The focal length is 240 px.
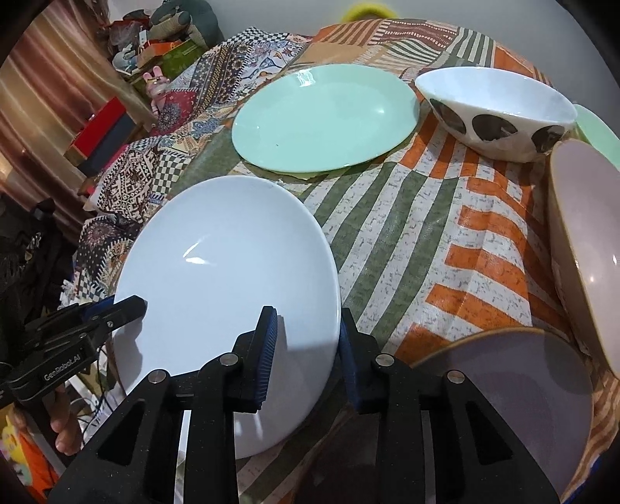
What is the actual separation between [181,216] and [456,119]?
217 millimetres

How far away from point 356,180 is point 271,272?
0.288ft

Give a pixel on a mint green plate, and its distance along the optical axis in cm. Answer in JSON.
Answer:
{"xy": [324, 116], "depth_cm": 20.6}

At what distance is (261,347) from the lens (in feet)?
0.281

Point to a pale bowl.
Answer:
[585,248]

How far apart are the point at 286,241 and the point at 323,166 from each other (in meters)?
0.067

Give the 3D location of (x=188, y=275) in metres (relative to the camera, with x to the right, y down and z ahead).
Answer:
(-0.087, 0.013, 0.167)

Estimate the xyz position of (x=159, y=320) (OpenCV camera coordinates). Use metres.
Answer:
(-0.112, 0.049, 0.159)

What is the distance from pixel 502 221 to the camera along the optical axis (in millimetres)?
97

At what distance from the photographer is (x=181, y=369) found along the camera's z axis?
0.456ft

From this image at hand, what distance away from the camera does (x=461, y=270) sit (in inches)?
4.13

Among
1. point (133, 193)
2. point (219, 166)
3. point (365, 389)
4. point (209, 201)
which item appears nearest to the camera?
point (365, 389)

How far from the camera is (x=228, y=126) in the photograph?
242 millimetres

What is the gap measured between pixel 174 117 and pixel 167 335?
76.6 centimetres

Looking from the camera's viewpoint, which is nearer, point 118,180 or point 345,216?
point 345,216

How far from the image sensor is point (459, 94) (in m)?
0.146

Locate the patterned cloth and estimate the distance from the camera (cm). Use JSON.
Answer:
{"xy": [407, 217], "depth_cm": 13.0}

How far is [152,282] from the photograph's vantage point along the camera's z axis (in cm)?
17.1

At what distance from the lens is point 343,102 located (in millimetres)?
209

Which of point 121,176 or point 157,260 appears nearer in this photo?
point 157,260
